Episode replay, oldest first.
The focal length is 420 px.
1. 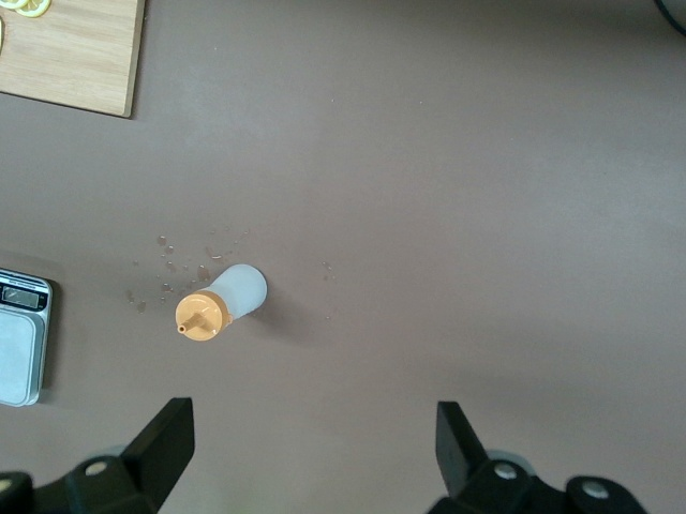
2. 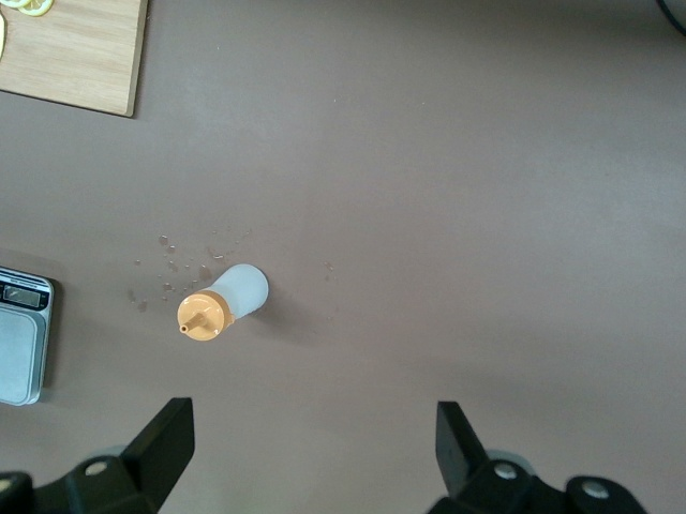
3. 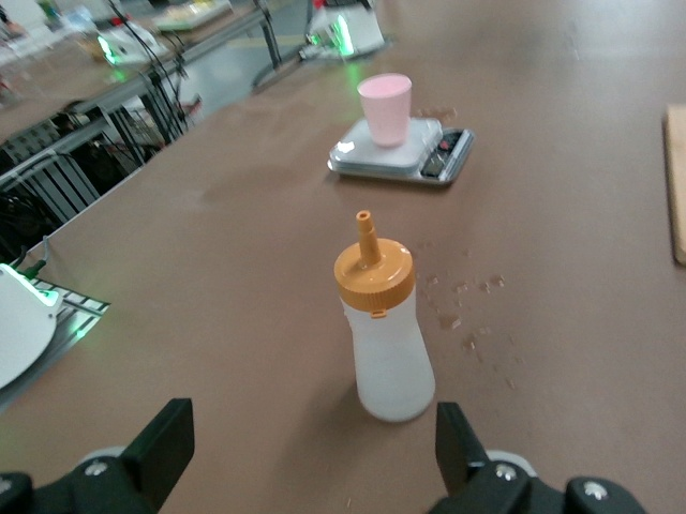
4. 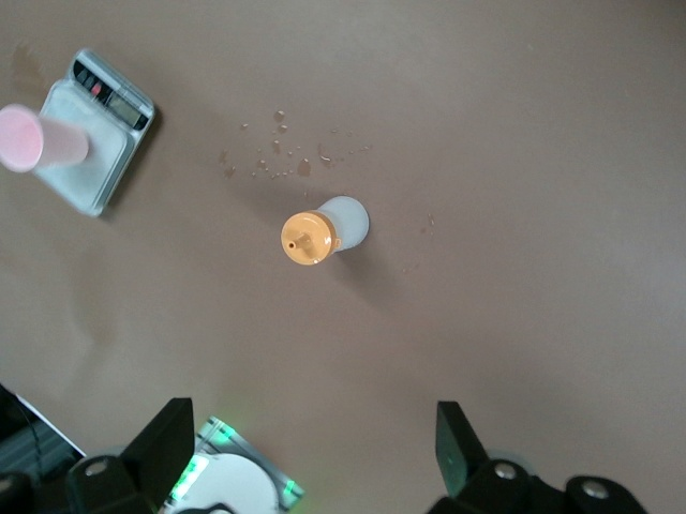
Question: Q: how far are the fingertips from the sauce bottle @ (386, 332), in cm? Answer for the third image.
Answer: That's about 13.1cm.

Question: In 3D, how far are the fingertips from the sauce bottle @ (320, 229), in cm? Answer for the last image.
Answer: The fingertips are 25.9cm from the sauce bottle @ (320, 229).

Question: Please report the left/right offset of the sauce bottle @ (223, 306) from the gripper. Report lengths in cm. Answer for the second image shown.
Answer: Probably 11.9cm left.

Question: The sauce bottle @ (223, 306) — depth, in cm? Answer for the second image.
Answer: I'd say 45.1cm.

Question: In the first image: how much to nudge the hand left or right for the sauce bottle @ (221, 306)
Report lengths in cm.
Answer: Around 12.2cm left.

